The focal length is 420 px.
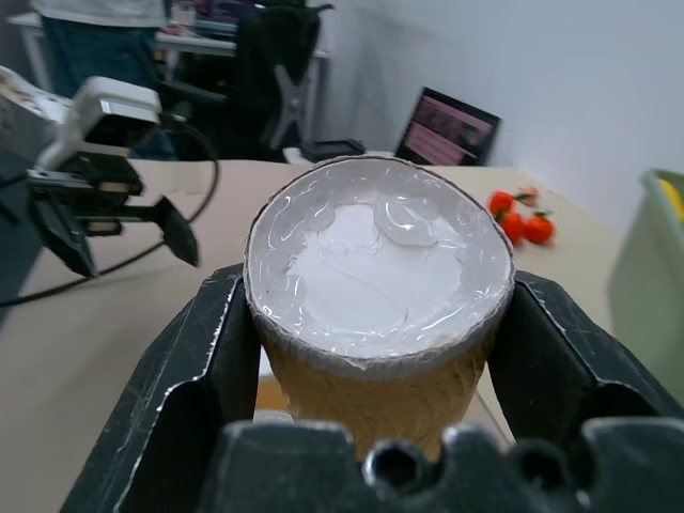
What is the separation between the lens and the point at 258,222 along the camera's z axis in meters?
0.09

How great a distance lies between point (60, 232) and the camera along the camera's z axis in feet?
0.84

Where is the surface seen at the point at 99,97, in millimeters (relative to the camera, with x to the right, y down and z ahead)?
(-151, -101, 268)

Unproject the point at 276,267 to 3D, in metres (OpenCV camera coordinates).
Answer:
(-0.012, 0.003, 0.087)

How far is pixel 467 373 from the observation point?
8.1cm

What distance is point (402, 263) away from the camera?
8.9cm

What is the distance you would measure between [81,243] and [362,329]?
0.796ft

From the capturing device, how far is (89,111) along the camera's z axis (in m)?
0.27

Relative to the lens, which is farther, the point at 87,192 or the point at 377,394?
the point at 87,192

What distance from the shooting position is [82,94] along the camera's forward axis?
0.28 meters

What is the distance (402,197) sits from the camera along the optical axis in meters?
0.10

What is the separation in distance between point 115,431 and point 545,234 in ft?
2.04

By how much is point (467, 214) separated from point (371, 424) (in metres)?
0.05

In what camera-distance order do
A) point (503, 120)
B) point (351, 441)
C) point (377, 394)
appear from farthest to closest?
1. point (503, 120)
2. point (377, 394)
3. point (351, 441)

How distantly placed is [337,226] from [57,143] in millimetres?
289

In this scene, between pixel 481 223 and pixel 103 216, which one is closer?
pixel 481 223

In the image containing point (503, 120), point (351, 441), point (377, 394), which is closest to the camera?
point (351, 441)

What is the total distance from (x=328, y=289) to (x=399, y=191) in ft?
0.10

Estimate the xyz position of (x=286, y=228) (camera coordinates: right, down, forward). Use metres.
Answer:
(-0.011, -0.006, 0.094)

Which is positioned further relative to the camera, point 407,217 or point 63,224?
point 63,224

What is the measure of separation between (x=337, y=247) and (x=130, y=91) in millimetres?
261

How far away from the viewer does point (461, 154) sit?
1009 millimetres

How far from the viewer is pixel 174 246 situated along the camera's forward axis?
0.31m
